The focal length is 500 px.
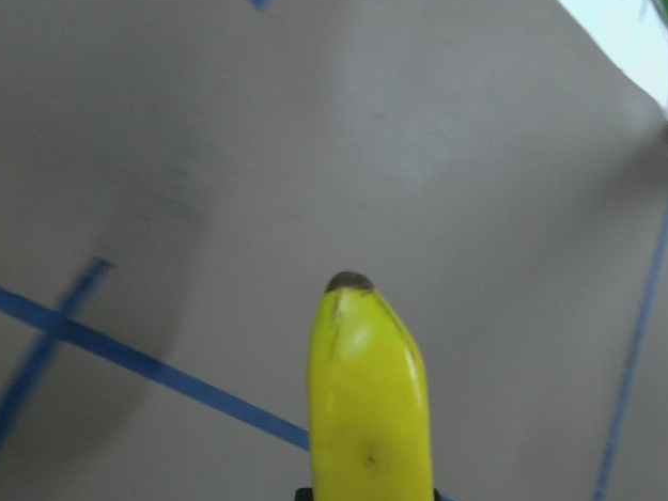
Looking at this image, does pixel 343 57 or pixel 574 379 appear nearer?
pixel 343 57

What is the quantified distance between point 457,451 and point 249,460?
0.126 meters

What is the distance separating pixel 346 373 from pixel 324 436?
1.7 centimetres

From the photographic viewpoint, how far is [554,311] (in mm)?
336

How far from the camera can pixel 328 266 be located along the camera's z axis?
26.8cm

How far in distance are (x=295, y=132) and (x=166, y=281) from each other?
0.102 meters

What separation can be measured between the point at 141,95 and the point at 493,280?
0.228 meters

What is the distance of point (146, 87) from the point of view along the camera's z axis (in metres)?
0.236

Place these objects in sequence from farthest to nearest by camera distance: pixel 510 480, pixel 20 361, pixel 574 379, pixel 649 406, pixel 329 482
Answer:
pixel 649 406
pixel 574 379
pixel 510 480
pixel 20 361
pixel 329 482

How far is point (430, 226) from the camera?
298 mm

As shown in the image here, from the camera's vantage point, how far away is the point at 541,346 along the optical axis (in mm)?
328

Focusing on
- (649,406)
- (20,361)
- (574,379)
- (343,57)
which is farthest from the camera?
(649,406)

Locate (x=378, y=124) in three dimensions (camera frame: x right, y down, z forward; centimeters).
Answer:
(2.6, -7.3, 28.7)

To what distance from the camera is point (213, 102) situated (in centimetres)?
24.9

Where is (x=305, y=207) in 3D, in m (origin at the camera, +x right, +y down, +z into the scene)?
(-0.015, -0.023, 0.265)

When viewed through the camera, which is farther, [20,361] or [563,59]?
[563,59]

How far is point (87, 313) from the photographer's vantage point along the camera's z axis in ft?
0.720

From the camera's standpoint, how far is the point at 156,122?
0.237m

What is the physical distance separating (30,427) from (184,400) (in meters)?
0.063

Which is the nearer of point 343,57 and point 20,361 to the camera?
point 20,361

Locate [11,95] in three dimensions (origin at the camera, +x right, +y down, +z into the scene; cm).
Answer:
(-13.9, -6.7, 21.3)

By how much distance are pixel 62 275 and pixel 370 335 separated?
158 millimetres

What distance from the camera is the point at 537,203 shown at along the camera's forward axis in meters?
0.335
